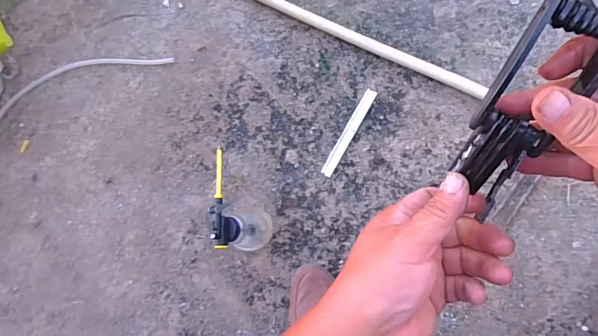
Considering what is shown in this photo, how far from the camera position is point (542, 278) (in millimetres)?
647

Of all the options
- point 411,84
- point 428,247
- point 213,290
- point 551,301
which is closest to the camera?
point 428,247

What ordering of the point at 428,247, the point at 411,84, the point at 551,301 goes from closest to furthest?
the point at 428,247, the point at 551,301, the point at 411,84

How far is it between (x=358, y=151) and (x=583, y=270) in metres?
0.406

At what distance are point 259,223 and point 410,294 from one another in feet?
1.817

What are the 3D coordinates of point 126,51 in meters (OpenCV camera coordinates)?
(-0.350, -0.238, 0.876)

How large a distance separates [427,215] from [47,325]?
3.306 feet

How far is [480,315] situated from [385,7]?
1.820ft

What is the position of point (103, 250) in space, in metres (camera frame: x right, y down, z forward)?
(-0.422, 0.178, 0.919)

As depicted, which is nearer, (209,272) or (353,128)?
(353,128)

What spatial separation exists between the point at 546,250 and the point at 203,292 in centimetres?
62.5

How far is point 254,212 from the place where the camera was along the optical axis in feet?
2.639

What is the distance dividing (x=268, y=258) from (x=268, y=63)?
1.219 ft

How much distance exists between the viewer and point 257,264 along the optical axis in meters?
0.804

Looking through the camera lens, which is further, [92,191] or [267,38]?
[92,191]

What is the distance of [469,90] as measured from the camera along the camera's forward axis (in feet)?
2.281

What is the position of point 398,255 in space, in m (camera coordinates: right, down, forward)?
(0.064, 0.055, 0.263)

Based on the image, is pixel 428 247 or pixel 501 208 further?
pixel 501 208

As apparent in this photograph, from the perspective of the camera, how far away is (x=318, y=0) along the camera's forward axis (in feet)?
2.563

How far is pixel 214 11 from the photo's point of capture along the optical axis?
832mm

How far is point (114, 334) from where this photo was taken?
0.910 meters

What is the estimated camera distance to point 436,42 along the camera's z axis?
735mm

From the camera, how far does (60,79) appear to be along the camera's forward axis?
915 millimetres
